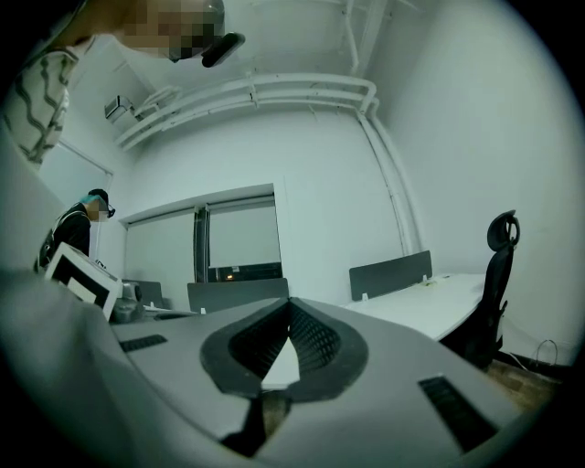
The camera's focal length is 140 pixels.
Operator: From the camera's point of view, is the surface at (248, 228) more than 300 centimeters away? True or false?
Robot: False.
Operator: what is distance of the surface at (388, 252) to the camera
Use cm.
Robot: Its depth is about 102.2 centimeters.
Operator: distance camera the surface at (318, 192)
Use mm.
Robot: Around 1124 millimeters.
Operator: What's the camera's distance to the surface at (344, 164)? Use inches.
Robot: About 46.8 inches.
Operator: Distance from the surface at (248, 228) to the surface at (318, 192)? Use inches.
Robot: Estimated: 27.8 inches.
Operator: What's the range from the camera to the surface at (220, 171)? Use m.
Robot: I'd estimate 1.175 meters.
